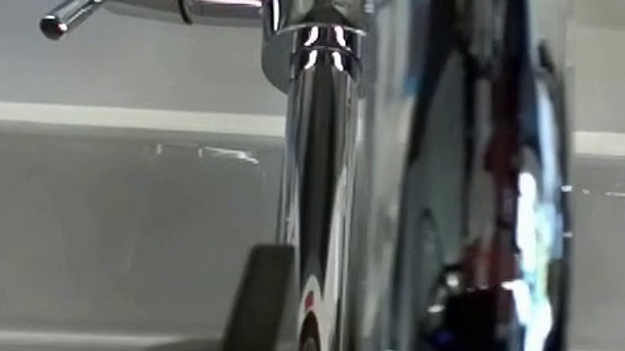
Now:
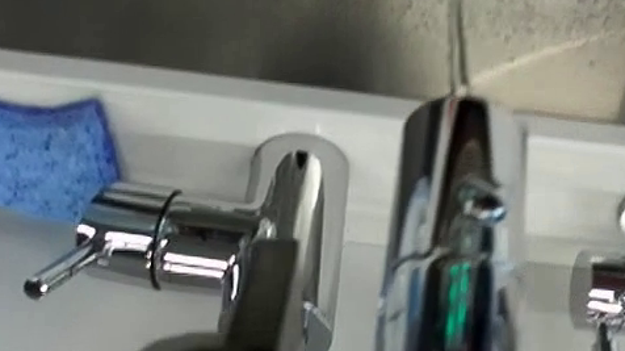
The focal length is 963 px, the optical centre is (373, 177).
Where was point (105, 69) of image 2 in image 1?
out of view
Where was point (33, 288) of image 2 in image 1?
[51, 27]
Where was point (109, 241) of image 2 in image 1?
out of view
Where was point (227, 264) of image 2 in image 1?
out of view
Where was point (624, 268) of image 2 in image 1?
out of view
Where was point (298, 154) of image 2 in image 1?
out of view
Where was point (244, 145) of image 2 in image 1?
out of view
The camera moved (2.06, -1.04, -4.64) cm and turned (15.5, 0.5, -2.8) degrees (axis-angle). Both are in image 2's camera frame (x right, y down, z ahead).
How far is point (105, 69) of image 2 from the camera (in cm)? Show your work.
Match in image 1: out of view, so can't triangulate
Depth by eye ≈ 48.8 cm
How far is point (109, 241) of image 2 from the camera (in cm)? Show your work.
Match in image 1: out of view, so can't triangulate
Depth by eye ≈ 44.3 cm
